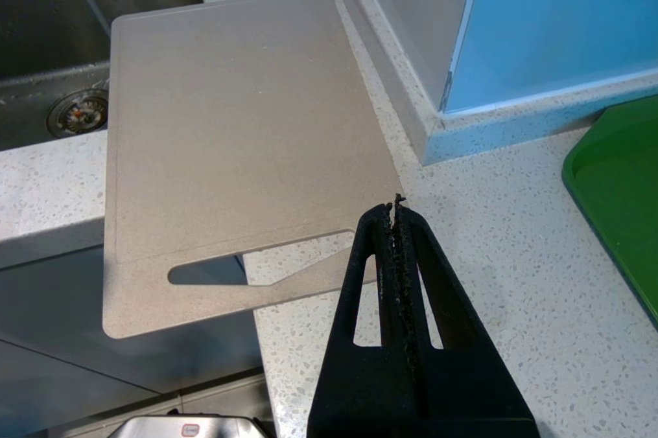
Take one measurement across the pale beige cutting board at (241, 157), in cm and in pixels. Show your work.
True size: about 25.2 cm
Endpoints: (106, 179), (383, 136)
Size in the image = sqrt((383 - 106)^2 + (179 - 136)^2) = 280 px
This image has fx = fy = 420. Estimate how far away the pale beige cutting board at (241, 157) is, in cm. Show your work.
Depth = focal length * true size / size in the image = 420 * 25.2 / 280 = 37.8 cm
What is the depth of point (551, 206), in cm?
35.6
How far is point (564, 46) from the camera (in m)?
0.313
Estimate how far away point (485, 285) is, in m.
0.322
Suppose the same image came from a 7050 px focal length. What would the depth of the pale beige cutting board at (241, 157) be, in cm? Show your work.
Depth = focal length * true size / size in the image = 7050 * 25.2 / 280 = 634.5 cm
